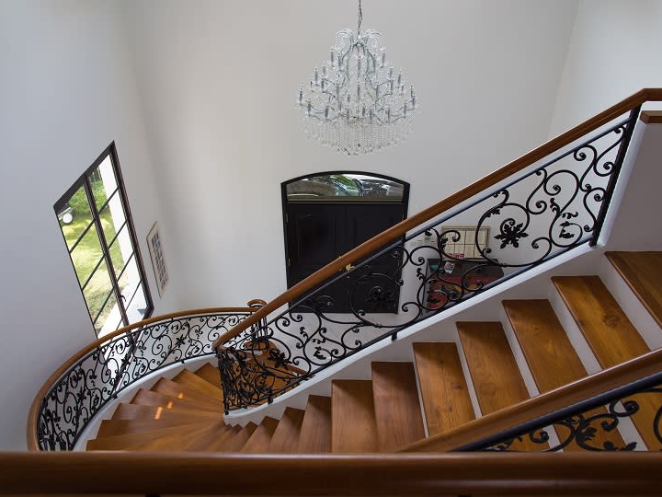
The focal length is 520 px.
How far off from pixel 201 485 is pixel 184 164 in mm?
6610

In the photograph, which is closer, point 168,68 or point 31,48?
point 31,48

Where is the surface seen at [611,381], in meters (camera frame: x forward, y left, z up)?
(1.53, -0.83, -0.39)

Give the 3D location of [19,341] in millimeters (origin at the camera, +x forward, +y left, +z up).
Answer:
(3887, 2330, -699)

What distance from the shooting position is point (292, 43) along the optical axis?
247 inches

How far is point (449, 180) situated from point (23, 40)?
5125 millimetres

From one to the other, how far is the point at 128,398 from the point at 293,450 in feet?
9.00

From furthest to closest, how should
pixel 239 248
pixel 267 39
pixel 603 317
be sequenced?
pixel 239 248
pixel 267 39
pixel 603 317

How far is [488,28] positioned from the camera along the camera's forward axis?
618 cm

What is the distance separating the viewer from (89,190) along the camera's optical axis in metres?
5.20

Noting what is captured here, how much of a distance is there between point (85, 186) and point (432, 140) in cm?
424

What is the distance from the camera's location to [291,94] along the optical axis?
6.57 metres

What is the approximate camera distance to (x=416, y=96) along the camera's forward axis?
656cm

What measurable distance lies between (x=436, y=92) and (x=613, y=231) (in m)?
3.96

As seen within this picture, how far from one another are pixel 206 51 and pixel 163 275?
122 inches

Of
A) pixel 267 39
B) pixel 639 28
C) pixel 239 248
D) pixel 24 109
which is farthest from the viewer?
pixel 239 248

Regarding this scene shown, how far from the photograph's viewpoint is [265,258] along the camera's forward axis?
7873mm

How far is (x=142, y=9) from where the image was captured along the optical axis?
19.9 feet

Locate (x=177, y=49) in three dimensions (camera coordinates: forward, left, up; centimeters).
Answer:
(632, 186, 242)

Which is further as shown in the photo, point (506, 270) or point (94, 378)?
point (506, 270)

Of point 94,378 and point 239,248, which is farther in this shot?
point 239,248

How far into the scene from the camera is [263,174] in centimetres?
716

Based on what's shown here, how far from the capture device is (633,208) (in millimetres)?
2995
